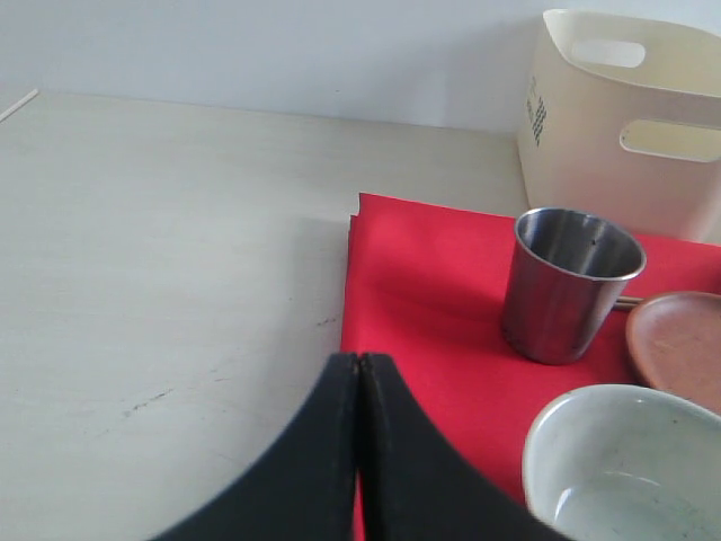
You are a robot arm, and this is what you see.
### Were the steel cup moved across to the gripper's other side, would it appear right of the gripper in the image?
no

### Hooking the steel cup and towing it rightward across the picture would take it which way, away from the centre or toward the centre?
away from the centre

